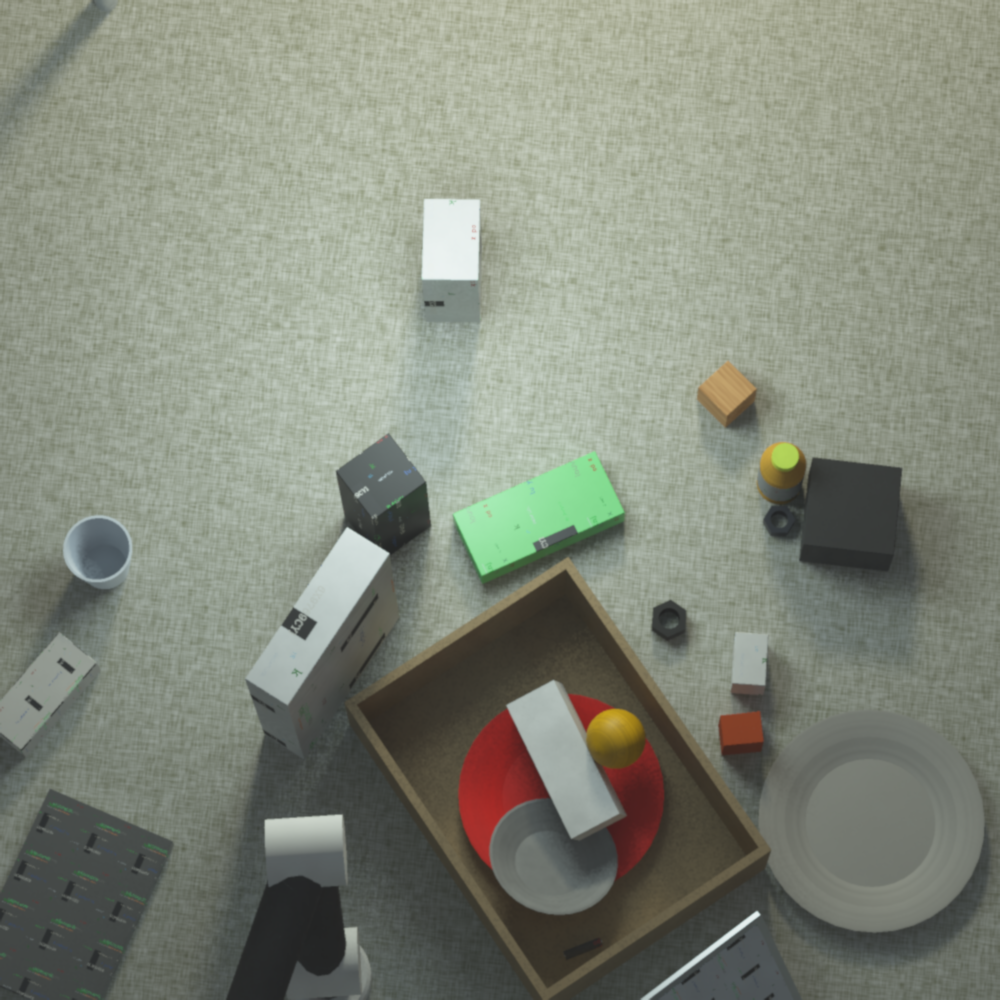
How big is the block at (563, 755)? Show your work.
Real size ≈ 17.3 cm
Edge pixels: (532, 691), (600, 829)
Size in pixels = √((600 - 532)² + (829 - 691)²) = 154 px
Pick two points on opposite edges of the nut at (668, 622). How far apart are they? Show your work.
Real size ≈ 4.6 cm
Edge pixels: (667, 640), (670, 600)
Size in pixels = √((670 - 667)² + (640 - 600)²) = 40 px
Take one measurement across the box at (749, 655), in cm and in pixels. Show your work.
Real size ≈ 6.8 cm
Edge pixels: (747, 693), (751, 633)
Size in pixels = √((751 - 747)² + (693 - 633)²) = 60 px
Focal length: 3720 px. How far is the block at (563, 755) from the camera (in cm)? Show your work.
Depth = focal length × real size / size in pixels = 3720 × 17.3 / 154 = 417.9 cm
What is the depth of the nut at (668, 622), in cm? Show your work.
Depth = focal length × real size / size in pixels = 3720 × 4.6 / 40 = 427.8 cm
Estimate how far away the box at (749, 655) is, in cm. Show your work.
Depth = focal length × real size / size in pixels = 3720 × 6.8 / 60 = 421.6 cm
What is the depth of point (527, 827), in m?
4.190
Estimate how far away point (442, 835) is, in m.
4.089
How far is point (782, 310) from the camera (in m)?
4.373
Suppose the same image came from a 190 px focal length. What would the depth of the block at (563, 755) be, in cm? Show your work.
Depth = focal length × real size / size in pixels = 190 × 17.3 / 154 = 21.3 cm
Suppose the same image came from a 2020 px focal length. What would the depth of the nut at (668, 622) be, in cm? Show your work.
Depth = focal length × real size / size in pixels = 2020 × 4.6 / 40 = 232.3 cm
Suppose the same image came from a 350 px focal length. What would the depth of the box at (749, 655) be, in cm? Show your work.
Depth = focal length × real size / size in pixels = 350 × 6.8 / 60 = 39.7 cm
